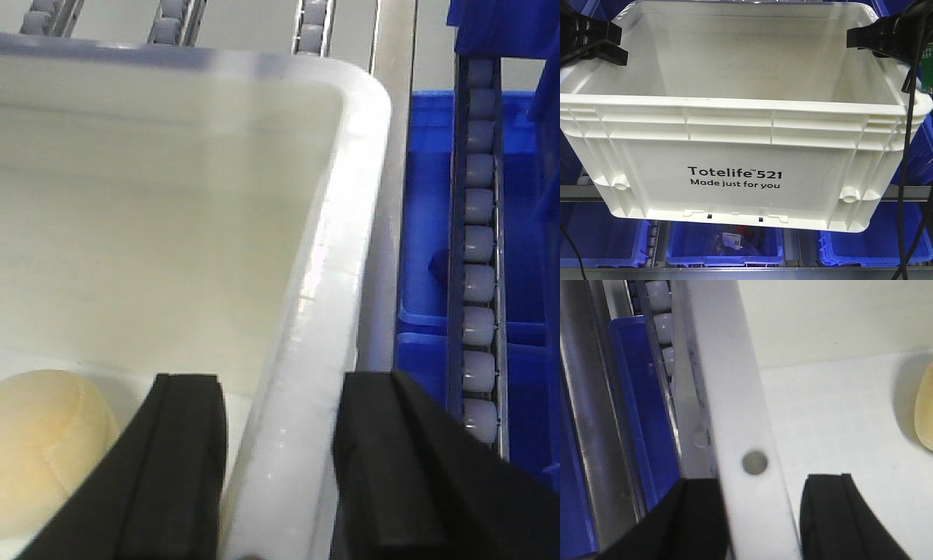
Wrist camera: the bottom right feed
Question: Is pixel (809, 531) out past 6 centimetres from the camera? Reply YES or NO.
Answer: YES

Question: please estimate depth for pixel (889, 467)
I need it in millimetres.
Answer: 330 millimetres

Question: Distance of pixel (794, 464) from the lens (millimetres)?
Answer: 322 millimetres

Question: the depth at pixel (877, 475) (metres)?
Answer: 0.326 metres

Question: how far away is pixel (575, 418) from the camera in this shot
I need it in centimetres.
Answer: 34.5 centimetres

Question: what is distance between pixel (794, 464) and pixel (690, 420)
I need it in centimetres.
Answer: 10.6 centimetres

